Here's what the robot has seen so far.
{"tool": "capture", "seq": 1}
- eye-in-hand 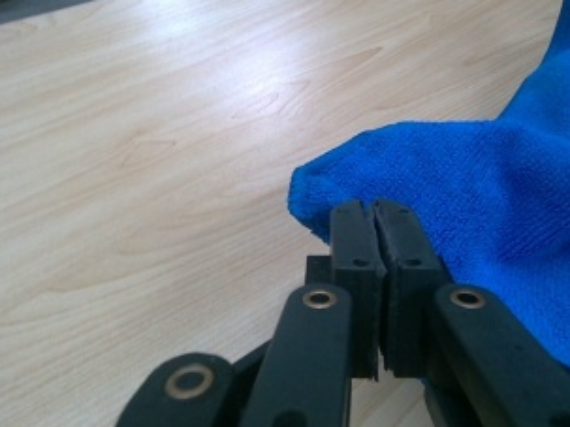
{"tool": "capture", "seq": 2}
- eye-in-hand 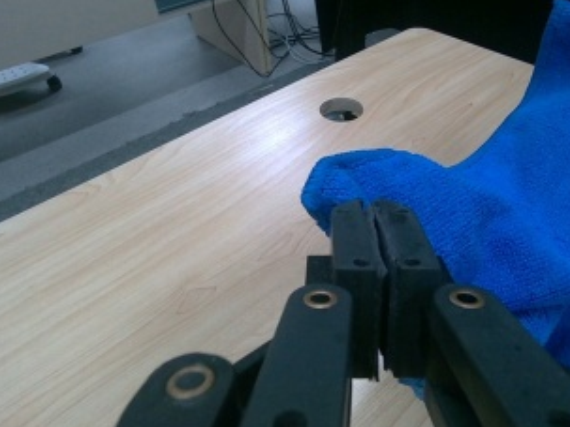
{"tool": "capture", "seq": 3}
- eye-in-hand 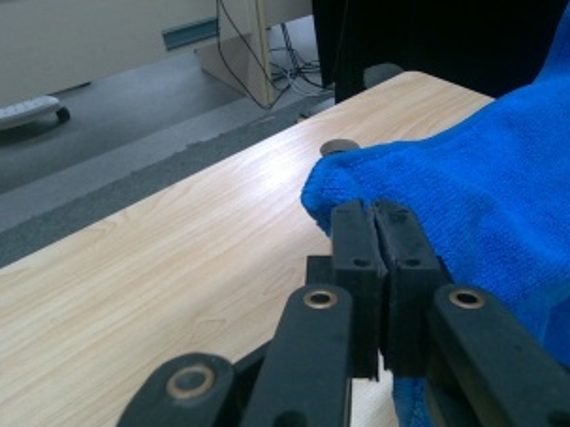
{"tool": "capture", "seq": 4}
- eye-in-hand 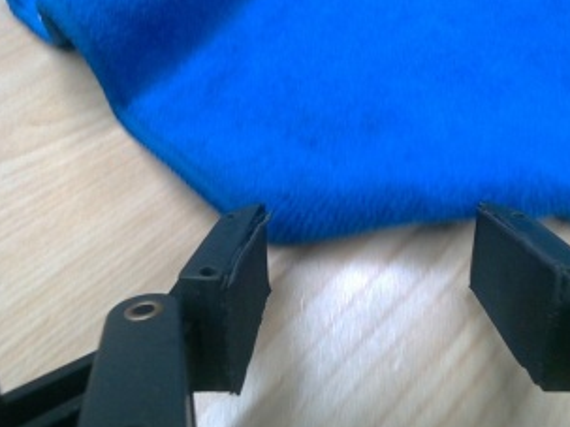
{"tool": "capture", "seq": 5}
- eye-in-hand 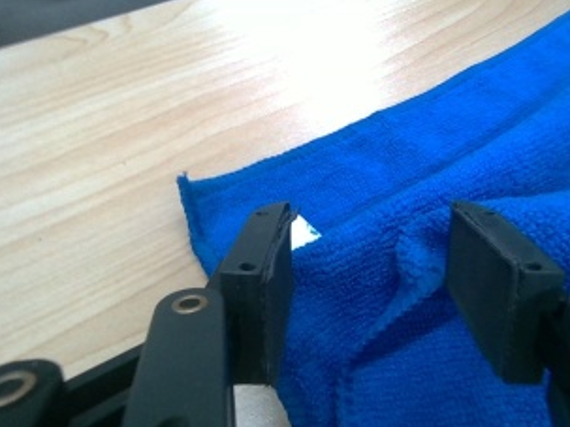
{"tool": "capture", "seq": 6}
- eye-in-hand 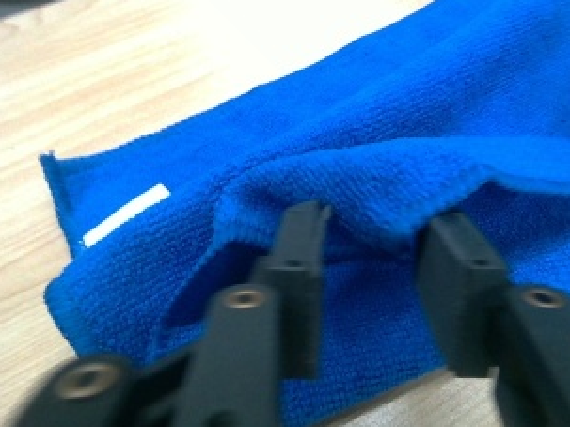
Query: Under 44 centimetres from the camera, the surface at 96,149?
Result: yes
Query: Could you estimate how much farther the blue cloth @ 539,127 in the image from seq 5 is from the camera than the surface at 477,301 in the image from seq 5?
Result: approx. 6.0 centimetres
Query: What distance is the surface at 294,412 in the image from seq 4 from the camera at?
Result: approx. 9.9 centimetres
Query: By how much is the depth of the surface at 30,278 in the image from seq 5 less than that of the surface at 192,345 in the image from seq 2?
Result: 12.9 centimetres
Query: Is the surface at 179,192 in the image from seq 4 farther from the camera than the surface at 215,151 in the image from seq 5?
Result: no
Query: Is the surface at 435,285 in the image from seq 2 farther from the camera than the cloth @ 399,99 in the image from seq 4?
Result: no
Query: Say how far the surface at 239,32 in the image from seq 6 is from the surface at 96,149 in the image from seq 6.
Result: approx. 9.8 centimetres
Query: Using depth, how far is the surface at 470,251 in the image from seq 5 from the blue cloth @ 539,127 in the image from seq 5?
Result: approx. 8.9 centimetres
